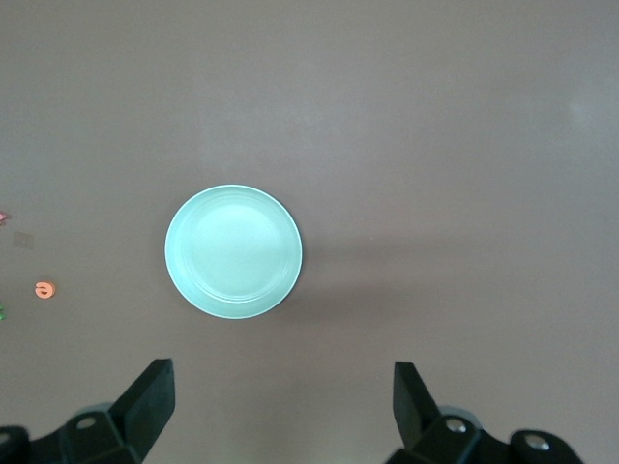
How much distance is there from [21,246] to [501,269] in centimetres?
73.1

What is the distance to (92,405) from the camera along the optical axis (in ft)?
1.965

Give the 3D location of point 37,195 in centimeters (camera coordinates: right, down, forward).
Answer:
(-41.0, -5.6, 55.3)

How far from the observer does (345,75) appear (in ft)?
1.742

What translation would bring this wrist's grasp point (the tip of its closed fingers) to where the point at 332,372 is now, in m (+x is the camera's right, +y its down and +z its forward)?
(0.043, 0.160, 0.426)

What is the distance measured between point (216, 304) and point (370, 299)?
9.25 inches

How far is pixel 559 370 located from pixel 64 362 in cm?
78.5

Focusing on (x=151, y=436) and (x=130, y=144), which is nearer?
(x=151, y=436)

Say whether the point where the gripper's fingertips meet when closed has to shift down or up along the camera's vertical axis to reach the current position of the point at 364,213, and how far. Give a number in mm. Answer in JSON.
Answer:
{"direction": "up", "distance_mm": 90}

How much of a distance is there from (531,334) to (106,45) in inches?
30.07

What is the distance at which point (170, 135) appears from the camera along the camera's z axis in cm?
54.2

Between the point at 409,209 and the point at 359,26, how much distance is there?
0.269 m

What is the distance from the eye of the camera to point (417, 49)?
20.72 inches

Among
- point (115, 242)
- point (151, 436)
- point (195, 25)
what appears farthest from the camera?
point (115, 242)

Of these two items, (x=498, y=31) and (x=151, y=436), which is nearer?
(x=151, y=436)

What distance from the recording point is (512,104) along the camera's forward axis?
21.13 inches

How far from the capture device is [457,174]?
0.550m

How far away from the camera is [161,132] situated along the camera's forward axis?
0.541 m

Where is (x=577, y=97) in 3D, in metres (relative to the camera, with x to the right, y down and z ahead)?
(0.384, -0.197, 0.535)

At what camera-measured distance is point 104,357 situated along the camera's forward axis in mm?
588

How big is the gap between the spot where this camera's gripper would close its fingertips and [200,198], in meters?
0.415

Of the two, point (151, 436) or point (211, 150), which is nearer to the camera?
point (151, 436)

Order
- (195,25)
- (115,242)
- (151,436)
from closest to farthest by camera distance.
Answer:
(151,436)
(195,25)
(115,242)

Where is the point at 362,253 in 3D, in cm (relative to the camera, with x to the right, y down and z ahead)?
(7.6, 3.1, 56.6)

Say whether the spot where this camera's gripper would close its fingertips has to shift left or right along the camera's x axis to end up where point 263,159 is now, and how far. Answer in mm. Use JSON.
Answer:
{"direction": "left", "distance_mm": 60}

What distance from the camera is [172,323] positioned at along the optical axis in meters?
0.581

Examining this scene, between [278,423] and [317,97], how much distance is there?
512mm
